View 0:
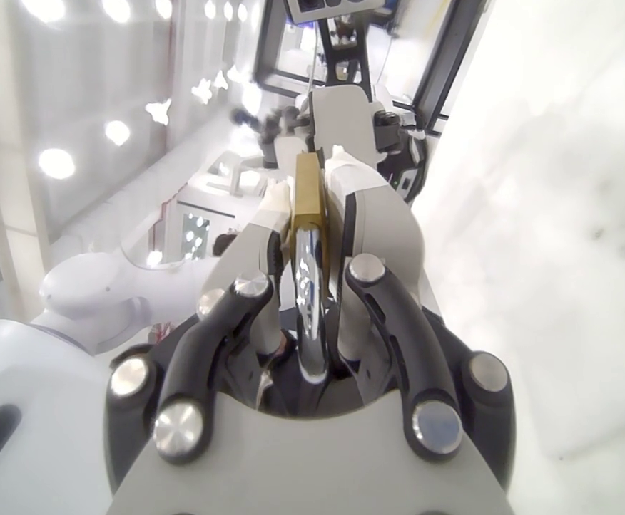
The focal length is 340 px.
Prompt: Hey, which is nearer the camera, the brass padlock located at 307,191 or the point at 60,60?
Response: The brass padlock located at 307,191.

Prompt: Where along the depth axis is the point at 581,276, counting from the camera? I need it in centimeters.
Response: Around 24.1 cm.

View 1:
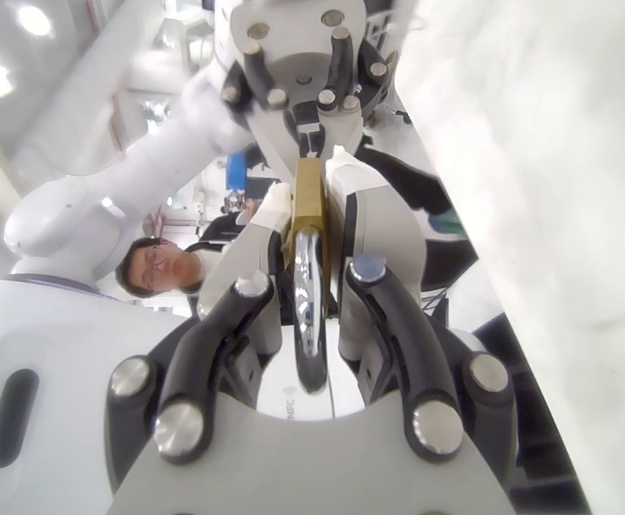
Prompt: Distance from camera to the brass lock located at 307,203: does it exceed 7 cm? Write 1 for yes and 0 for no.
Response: 1

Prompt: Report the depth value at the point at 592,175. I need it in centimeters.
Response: Around 21.7 cm.

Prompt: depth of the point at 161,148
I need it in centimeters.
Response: Around 40.2 cm.

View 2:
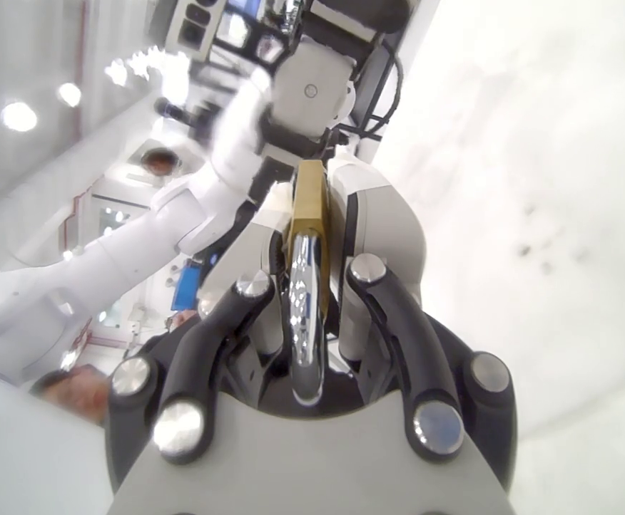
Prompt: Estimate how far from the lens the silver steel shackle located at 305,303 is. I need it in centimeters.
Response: Around 9.1 cm.

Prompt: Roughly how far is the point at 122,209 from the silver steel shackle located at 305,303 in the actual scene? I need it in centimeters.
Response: Around 592.1 cm.

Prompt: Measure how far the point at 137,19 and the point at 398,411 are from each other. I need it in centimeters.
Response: Around 636.2 cm.

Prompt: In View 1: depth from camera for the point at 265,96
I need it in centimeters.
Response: Around 17.1 cm.

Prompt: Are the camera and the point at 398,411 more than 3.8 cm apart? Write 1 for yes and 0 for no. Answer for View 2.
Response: 1

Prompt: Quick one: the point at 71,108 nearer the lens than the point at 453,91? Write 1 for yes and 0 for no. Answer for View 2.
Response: 0

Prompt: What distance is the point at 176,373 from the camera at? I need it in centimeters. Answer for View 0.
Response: Around 7.3 cm.

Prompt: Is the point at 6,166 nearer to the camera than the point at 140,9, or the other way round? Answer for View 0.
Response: The point at 6,166.

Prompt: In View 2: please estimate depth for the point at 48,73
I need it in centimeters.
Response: Around 383.1 cm.

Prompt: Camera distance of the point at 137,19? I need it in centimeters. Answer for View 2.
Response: Around 458.9 cm.

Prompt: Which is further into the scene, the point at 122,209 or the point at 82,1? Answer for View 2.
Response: The point at 122,209.

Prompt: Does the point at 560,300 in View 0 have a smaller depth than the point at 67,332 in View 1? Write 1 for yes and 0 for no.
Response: 1

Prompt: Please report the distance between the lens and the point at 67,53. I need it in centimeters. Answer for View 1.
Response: Around 392.9 cm.

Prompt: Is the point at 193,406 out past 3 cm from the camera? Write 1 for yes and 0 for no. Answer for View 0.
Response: 1

